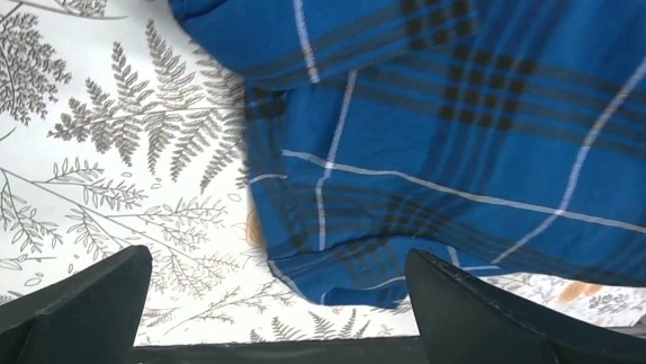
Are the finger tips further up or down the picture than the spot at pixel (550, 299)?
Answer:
The finger tips are further up in the picture.
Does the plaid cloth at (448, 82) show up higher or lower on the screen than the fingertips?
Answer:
In the photo, the plaid cloth at (448, 82) appears higher than the fingertips.
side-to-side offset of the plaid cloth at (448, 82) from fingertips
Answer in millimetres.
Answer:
It comes to 79mm to the right.
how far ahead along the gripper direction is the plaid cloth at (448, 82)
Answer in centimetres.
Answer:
9.2cm or so.
